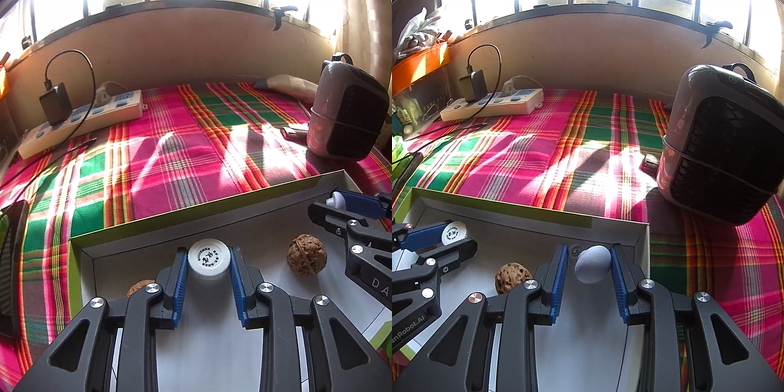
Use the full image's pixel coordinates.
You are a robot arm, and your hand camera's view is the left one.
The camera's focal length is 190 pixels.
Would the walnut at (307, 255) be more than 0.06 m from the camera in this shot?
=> Yep
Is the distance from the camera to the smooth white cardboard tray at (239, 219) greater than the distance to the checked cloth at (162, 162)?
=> Nope
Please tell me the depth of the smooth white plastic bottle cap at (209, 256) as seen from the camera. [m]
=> ~0.109 m
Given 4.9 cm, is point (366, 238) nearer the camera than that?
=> Nope
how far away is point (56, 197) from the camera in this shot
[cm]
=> ~17.0 cm
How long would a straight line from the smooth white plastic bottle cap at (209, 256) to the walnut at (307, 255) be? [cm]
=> ~6.5 cm
